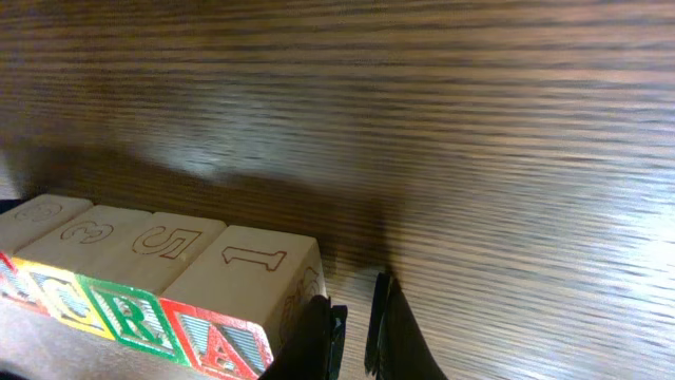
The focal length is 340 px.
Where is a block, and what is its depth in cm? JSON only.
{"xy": [235, 300], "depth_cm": 8.0}
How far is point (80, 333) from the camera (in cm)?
21.0
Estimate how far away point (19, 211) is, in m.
0.128
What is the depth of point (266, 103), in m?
0.082
